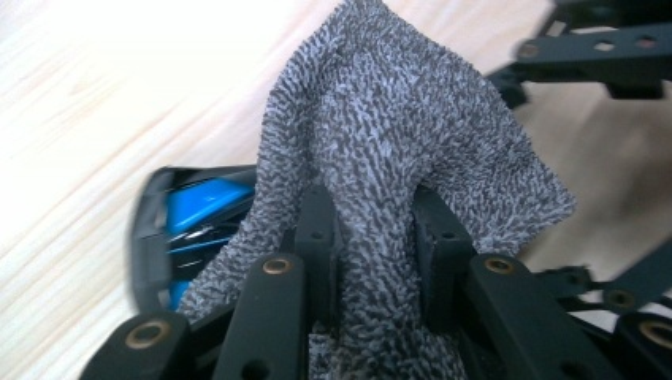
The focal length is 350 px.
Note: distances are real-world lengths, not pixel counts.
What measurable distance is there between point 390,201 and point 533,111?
0.429 ft

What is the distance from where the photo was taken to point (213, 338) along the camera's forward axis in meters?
0.06

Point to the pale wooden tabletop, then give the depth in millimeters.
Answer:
(81,119), 183 millimeters

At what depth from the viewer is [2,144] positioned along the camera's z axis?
0.18m

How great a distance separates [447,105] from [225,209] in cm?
9.0

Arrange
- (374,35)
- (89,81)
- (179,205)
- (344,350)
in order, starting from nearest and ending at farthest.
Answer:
(344,350)
(374,35)
(179,205)
(89,81)

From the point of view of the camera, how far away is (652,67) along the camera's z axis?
0.11 m

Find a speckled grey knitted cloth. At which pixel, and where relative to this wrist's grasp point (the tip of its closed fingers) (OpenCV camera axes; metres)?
[397, 159], offset (0.005, -0.015, -0.029)

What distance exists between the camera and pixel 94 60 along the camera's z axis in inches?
7.66

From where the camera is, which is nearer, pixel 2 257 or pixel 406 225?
pixel 406 225

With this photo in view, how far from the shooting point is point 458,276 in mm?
72

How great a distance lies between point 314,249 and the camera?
72mm

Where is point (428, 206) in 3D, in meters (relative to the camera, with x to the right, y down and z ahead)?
(0.022, 0.004, 0.084)

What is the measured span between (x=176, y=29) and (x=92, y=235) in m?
0.12

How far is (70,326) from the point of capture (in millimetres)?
151

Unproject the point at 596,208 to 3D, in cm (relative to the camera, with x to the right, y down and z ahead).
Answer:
(11.8, 0.8, 15.5)

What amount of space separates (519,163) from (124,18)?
22.8 centimetres

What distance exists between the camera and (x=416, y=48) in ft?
0.32

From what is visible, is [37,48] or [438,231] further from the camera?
[37,48]
